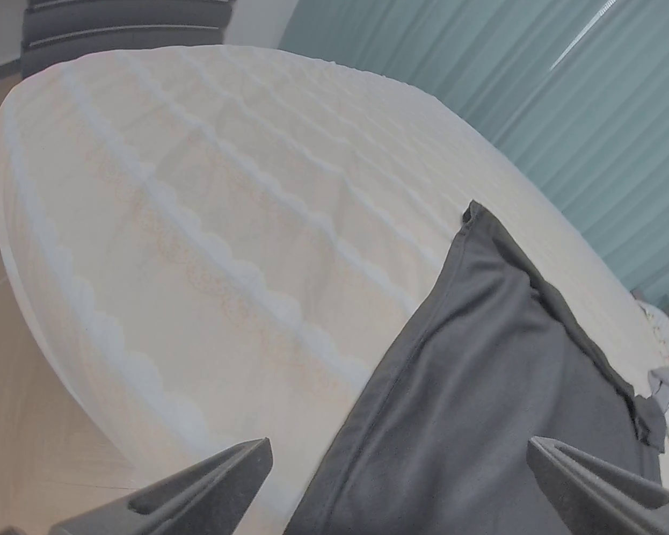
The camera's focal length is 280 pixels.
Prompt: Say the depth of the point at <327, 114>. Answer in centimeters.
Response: about 37.5cm

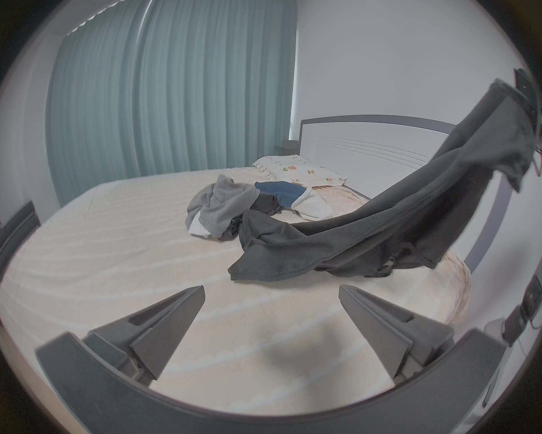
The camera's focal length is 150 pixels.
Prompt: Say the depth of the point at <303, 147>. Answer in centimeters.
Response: about 122.5cm

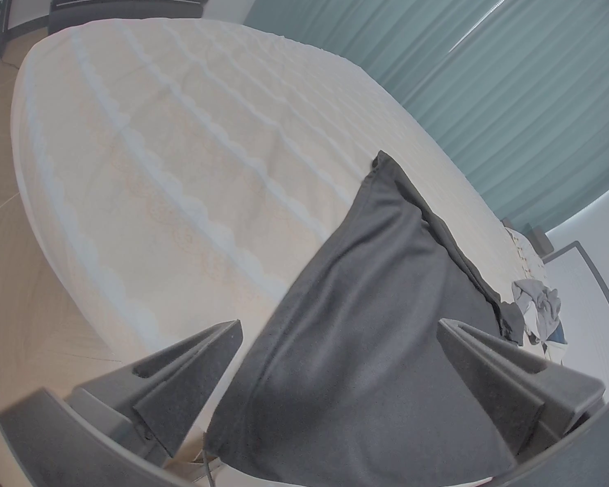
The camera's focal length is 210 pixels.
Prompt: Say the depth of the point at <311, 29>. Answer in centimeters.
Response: about 118.5cm

